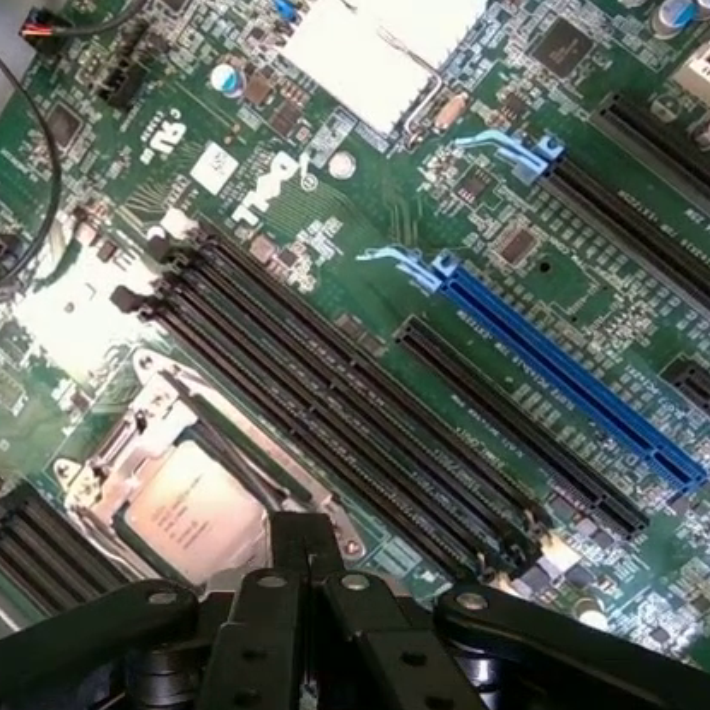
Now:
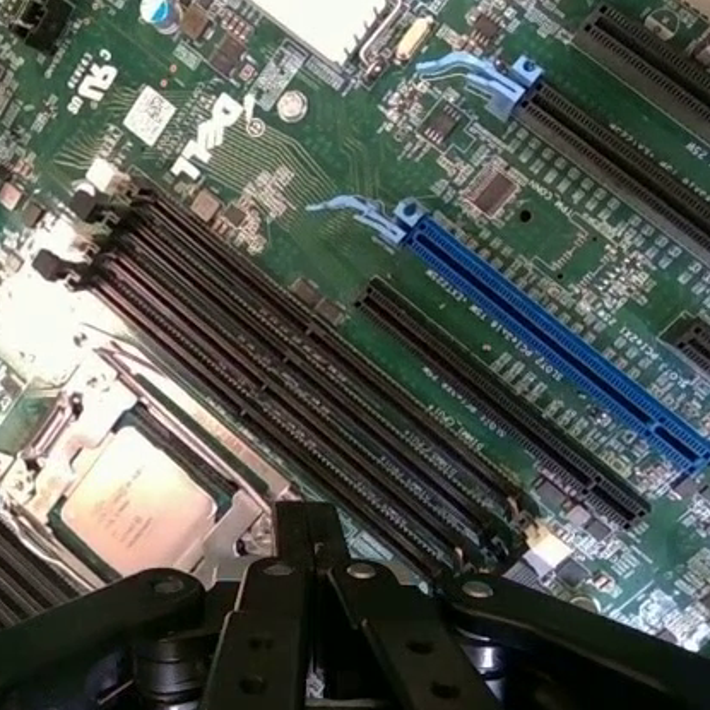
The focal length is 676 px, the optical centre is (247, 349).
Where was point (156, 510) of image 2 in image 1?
[211, 515]
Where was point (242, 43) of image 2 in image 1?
[299, 109]
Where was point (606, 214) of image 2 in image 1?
[615, 268]
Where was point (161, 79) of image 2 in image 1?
[225, 137]
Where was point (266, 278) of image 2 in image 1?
[315, 314]
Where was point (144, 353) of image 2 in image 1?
[204, 376]
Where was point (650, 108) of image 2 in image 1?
[655, 179]
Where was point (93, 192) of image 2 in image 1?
[164, 235]
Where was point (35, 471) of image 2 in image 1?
[101, 478]
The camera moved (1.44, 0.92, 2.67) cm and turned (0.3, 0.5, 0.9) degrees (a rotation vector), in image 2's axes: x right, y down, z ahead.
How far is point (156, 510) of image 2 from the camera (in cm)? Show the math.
Same point in image 1: (211, 515)
Lens distortion: small
Corrected for the turn = (211, 515) rotated by (-0.3, -0.5, -0.9) degrees = (208, 519)
Shift in x = 208 − 156 = 52 px
Pixels from centre = 208 − 247 = -39 px
Depth = (focal length × move right − pixels from centre × move ahead) ÷ shift = (676 × 1.44 − (-39) × 2.67) ÷ 52 = (973.44 − (-104.13)) ÷ 52 = 1077.57 ÷ 52 = 20.7 cm
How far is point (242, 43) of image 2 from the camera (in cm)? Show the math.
Same point in image 1: (299, 109)
Lens distortion: small
Corrected for the turn = (299, 109) rotated by (-0.3, -0.5, -0.9) degrees = (289, 112)
Shift in y = 112 − 43 = 69 px
Pixels from centre = 112 − 349 = -237 px
Depth = (focal length × move down − pixels from centre × move ahead) ÷ shift = (676 × 0.92 − (-237) × 2.67) ÷ 69 = (621.92 − (-632.79)) ÷ 69 = 1254.71 ÷ 69 = 18.2 cm
